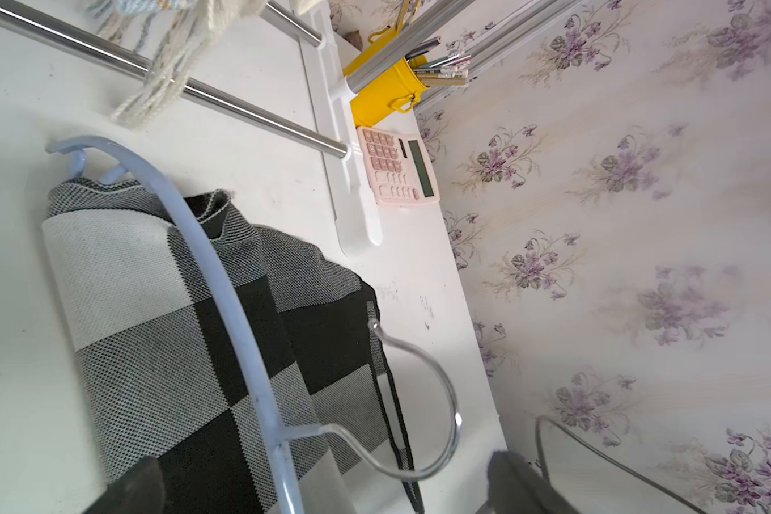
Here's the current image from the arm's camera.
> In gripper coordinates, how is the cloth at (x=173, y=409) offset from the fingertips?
left by 3.9 inches, down by 4.0 inches and forward by 4.4 inches
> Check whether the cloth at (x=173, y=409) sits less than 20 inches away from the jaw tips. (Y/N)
Y
